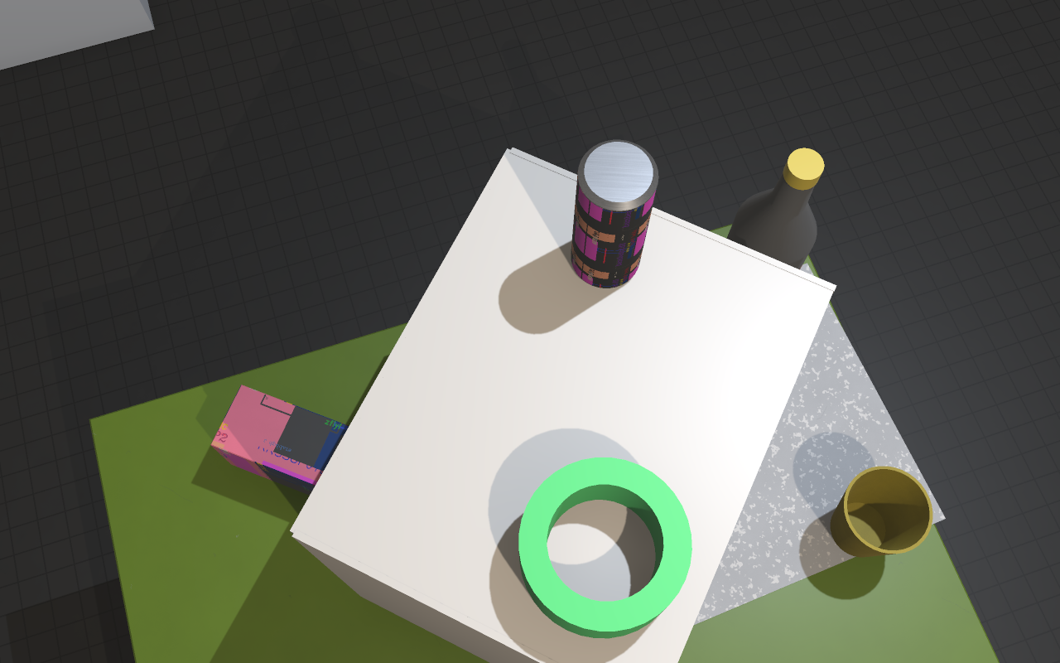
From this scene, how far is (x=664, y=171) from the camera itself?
1.91 meters

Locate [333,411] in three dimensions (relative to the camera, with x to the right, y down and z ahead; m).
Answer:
(-0.206, 0.084, 1.115)

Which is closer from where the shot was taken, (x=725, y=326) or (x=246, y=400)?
(x=725, y=326)

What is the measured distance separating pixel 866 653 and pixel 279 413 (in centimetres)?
61.2

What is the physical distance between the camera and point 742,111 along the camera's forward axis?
195.6 centimetres

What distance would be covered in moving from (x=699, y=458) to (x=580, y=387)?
0.10 metres

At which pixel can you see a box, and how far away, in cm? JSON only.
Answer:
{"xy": [277, 439], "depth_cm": 102.4}

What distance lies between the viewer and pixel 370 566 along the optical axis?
0.74 meters

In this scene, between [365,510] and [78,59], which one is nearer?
[365,510]

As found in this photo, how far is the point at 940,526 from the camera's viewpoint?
1.68 m

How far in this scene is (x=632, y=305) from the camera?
2.646ft

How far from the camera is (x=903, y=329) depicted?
5.912 ft

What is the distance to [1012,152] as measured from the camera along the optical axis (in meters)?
1.93

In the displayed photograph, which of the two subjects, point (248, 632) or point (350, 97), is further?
point (350, 97)

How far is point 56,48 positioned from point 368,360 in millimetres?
1233

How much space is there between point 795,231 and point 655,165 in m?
0.29

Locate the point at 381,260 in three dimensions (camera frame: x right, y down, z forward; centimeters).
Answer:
(-25.7, -12.3, 184.7)

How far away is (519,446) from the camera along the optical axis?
767 mm
